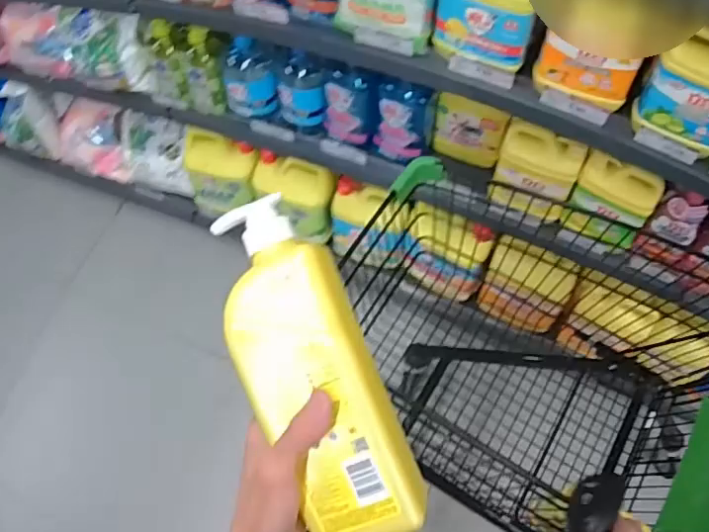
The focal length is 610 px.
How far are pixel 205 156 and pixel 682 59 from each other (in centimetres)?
116.3

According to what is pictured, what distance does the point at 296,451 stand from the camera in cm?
38.3

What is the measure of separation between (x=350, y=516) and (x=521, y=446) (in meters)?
0.734

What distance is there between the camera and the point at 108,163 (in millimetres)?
1713

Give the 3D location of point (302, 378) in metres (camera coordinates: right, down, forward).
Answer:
(-0.035, 0.074, 0.398)

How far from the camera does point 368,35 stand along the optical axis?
95.4cm

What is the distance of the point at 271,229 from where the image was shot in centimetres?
43.4

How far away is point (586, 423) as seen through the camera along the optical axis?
1076 mm

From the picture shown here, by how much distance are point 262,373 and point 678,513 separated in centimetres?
73.3

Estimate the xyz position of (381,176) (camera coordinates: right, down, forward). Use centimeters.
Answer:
(5.5, -18.9, 127.2)

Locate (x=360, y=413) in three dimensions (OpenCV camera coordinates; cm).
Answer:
(0.3, 9.7, 39.7)

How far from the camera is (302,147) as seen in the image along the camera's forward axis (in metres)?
1.311

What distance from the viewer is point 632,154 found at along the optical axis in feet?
3.089

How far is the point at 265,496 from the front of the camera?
38.0 cm

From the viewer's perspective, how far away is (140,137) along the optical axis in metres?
1.634
